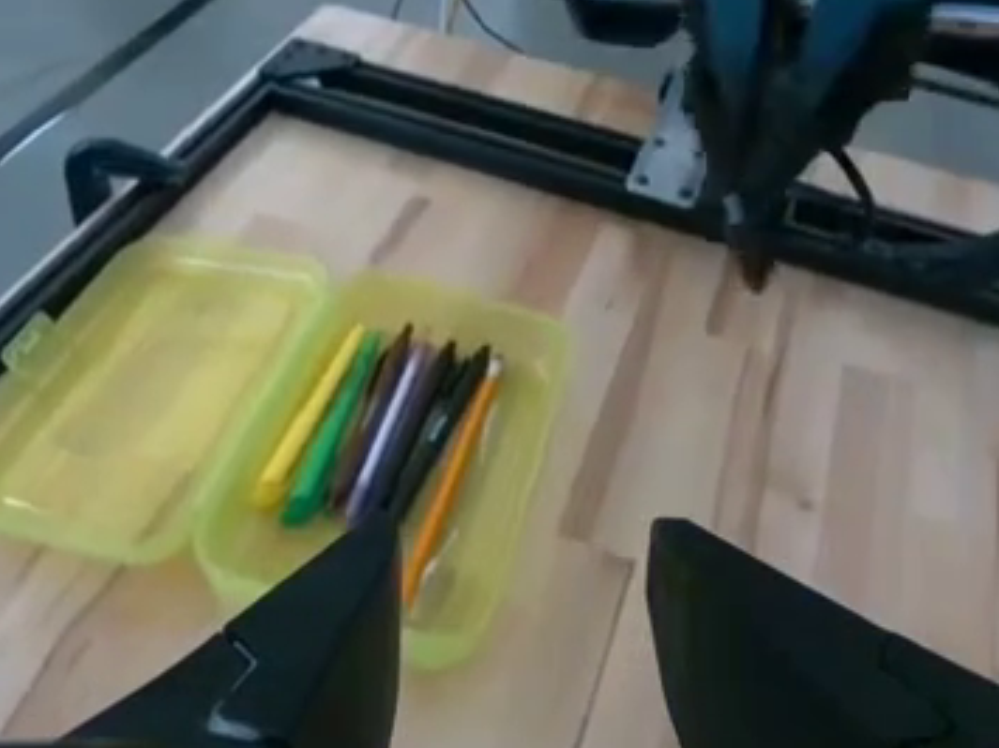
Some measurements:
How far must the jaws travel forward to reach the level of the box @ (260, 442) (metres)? Around 0.347 metres forward.
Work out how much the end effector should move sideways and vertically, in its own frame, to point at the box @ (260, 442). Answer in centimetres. Move the gripper 10.8 centimetres left and 13.2 centimetres down.
